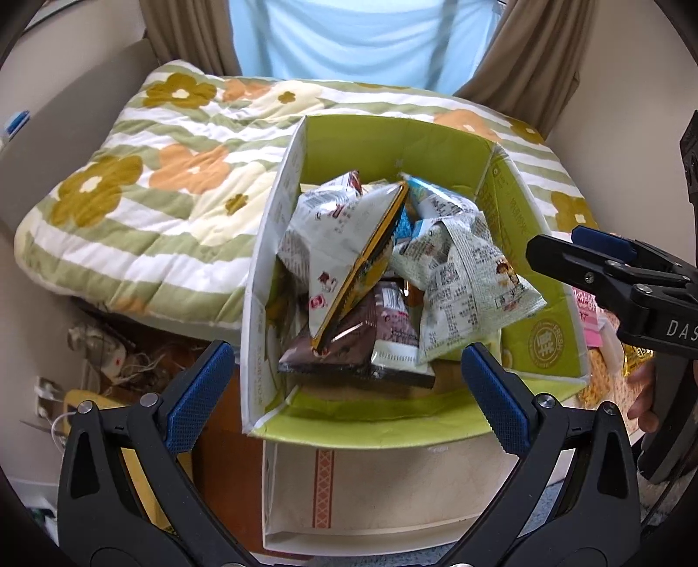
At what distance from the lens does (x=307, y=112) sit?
31.88 inches

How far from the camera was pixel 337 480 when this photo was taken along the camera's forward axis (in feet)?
0.65

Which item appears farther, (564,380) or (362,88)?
(362,88)

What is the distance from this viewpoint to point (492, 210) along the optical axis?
30.3 cm

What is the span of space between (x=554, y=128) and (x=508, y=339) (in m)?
1.45

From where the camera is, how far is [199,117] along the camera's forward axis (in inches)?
27.76

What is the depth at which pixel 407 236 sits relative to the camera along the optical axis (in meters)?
0.24

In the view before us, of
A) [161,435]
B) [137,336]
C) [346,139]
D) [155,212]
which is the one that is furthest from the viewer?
[137,336]

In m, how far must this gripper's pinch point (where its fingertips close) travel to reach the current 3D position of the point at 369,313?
0.07

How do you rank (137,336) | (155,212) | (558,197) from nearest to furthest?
(155,212), (558,197), (137,336)

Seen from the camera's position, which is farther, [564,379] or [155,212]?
[155,212]

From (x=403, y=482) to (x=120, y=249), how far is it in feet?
2.21

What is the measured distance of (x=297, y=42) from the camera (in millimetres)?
978

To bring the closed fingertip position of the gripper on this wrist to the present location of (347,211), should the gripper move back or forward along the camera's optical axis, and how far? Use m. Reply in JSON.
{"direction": "forward", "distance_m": 0.029}

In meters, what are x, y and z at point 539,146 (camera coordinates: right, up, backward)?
(0.855, 0.551, -0.894)

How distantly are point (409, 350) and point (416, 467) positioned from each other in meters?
0.14

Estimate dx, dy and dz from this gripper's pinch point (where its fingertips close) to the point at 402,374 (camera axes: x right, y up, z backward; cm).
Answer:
(3.8, -4.0, -5.0)

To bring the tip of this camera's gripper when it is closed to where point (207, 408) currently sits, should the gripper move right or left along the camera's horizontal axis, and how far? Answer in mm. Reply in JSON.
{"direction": "left", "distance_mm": 51}

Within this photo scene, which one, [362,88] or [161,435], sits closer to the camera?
[161,435]

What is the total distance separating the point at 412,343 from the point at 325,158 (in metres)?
0.22

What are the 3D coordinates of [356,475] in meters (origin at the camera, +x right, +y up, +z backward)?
(0.007, -0.196, -0.200)

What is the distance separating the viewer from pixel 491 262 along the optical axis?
0.571 feet

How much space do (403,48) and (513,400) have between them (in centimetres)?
151.3

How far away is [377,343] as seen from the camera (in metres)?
0.19

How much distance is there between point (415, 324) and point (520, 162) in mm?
941

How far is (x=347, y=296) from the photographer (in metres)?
0.17

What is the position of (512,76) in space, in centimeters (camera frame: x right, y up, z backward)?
(82.7, 97.3, -91.1)
